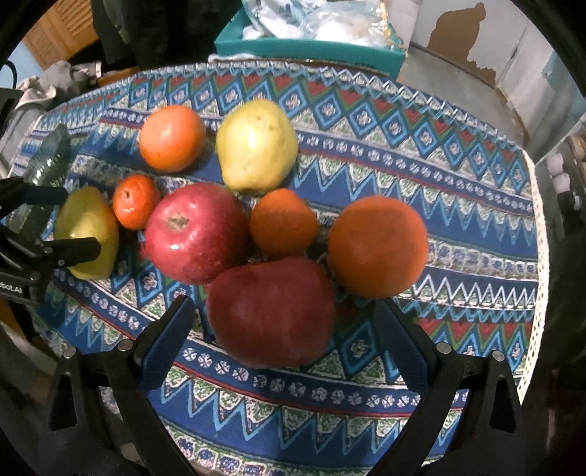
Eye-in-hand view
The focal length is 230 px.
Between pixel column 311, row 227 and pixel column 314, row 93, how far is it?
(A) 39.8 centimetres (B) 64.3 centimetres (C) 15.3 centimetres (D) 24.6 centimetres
(C)
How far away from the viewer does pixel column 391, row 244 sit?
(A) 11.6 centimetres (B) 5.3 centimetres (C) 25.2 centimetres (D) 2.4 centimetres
(A)
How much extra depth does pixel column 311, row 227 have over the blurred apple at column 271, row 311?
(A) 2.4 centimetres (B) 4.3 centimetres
(B)
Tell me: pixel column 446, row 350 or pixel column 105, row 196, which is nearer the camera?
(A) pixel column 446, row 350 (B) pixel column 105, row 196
(A)
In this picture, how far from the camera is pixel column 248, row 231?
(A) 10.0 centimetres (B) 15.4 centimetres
(B)
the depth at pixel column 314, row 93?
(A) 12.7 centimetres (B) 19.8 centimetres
(B)
